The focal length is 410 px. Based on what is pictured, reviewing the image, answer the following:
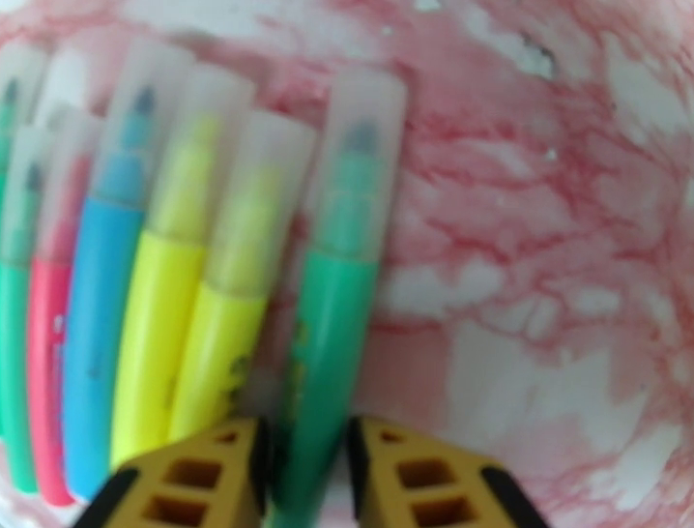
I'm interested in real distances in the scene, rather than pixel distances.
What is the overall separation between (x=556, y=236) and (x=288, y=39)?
0.254ft

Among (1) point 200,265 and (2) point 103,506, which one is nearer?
(2) point 103,506

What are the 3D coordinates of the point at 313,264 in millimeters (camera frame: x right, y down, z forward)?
(-7, 0, 79)

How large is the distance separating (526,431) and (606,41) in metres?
0.109

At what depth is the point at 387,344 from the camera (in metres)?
0.092

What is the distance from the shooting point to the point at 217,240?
0.077 metres

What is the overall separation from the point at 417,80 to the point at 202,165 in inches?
1.96

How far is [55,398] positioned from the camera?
8.5 centimetres

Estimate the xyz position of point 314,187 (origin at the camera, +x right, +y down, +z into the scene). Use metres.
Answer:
(-0.007, -0.016, 0.085)

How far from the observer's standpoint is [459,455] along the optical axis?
0.228 feet

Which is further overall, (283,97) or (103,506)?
(283,97)

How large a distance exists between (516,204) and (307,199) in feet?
0.156

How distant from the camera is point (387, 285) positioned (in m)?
0.089

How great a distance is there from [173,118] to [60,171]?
3.7 cm

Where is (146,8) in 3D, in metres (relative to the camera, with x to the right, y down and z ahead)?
(-0.050, -0.064, 0.077)

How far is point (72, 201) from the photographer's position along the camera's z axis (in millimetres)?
80

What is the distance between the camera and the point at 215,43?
0.079m

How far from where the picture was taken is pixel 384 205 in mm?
83

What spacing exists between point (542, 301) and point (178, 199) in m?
0.087

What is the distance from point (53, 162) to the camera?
8.2cm

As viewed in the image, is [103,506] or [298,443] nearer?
[103,506]
